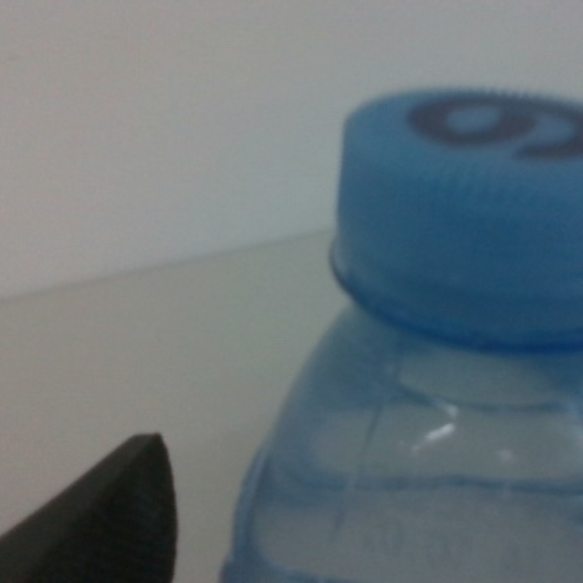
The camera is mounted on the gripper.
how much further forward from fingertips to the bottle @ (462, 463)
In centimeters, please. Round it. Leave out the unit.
13

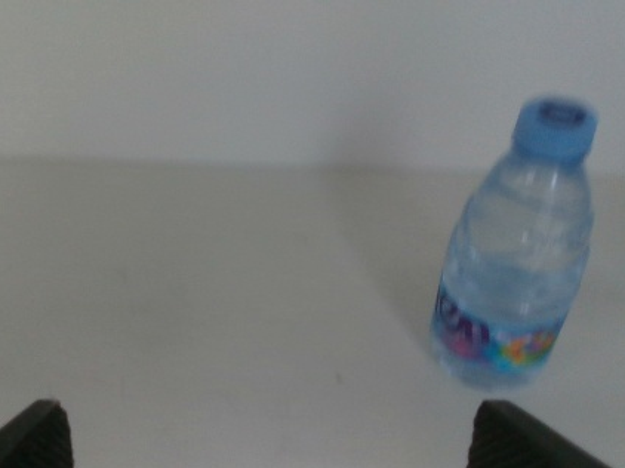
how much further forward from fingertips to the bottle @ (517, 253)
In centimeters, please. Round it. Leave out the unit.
19

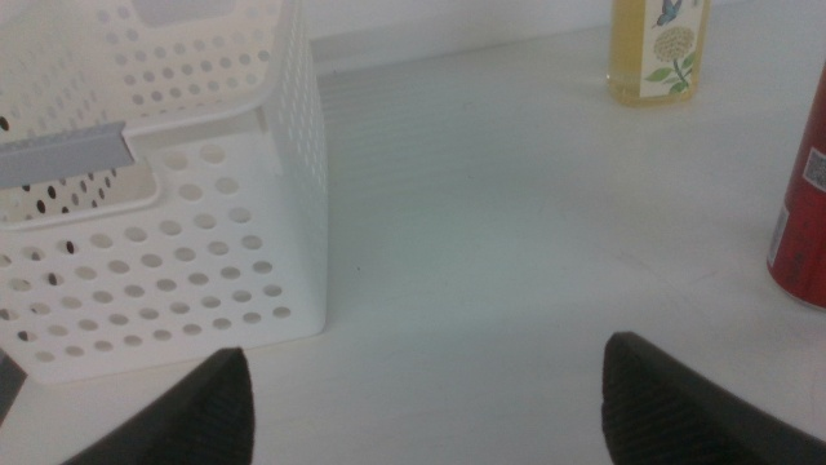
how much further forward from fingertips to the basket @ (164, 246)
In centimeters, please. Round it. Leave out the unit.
14

